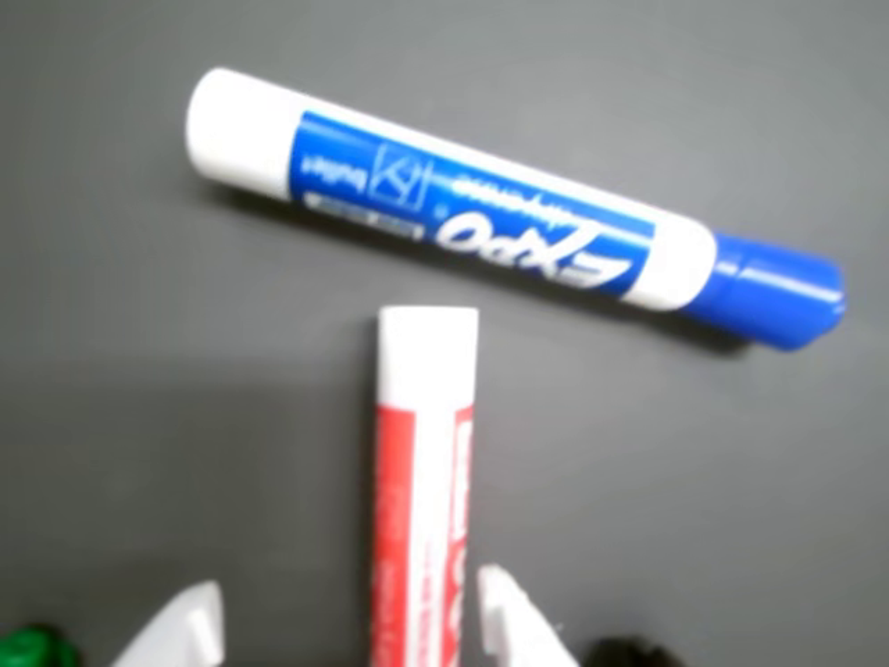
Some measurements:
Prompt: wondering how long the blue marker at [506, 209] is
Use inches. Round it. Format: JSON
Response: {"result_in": 5}

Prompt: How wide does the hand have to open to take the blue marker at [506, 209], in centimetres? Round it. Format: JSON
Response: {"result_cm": 2}

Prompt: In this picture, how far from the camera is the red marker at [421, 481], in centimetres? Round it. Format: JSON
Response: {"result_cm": 8}

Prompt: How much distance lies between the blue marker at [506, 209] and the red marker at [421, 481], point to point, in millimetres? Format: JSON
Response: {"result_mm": 50}

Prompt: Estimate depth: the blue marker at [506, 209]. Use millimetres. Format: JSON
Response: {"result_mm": 86}

